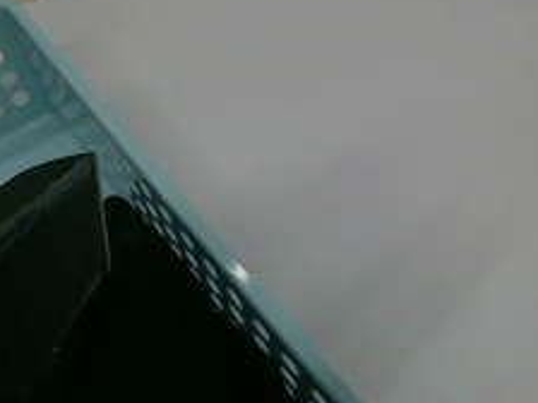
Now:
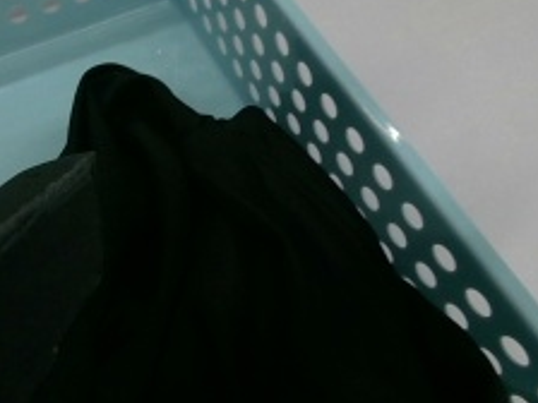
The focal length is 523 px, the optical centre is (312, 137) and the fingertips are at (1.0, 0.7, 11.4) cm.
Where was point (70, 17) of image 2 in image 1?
out of view
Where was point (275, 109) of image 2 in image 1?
[131, 196]
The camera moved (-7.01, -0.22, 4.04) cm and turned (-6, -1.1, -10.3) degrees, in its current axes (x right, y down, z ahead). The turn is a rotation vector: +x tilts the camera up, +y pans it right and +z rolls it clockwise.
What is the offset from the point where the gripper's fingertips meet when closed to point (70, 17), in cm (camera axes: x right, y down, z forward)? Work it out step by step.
Same point in image 1: out of view, so can't triangulate
Depth ≈ 25.5 cm
Right of the camera = (x - centre x) × depth / focal length = (70 - 312) × 25.5 / 523 = -11.8 cm
Down from the camera = (y - centre y) × depth / focal length = (17 - 137) × 25.5 / 523 = -5.9 cm
Offset = (right, down, depth) - fingertips = (-11.8, -5.9, 25.5) - (1.0, 0.7, 11.4) = (-12.8, -6.6, 14.1) cm
Would closing now pinch that exact spot? no
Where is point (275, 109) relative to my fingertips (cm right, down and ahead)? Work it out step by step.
Same point in image 1: (131, 196)
Lens distortion: small
With the camera's turn undone = (131, 196) rotated by (6, 1.1, 10.3) degrees = (140, 109)
Shift in x = 140 - 275 = -135 px
Pixels from centre = 140 - 312 = -172 px
Depth = (focal length × move right - pixels from centre × move ahead) / shift = (523 × (-7.01) - (-172) × 4.04) / (-135) = (-3666.23 - (-694.88)) / (-135) = -2971.35 / (-135) = 22.0 cm
Right of the camera = (x - centre x) × depth / focal length = (275 - 312) × 22.0 / 523 = -1.6 cm
Down from the camera = (y - centre y) × depth / focal length = (109 - 137) × 22.0 / 523 = -1.2 cm
Offset = (right, down, depth) - fingertips = (-1.6, -1.2, 22.0) - (1.0, 0.7, 11.4) = (-2.6, -1.9, 10.6) cm
Would closing now pinch that exact spot? no
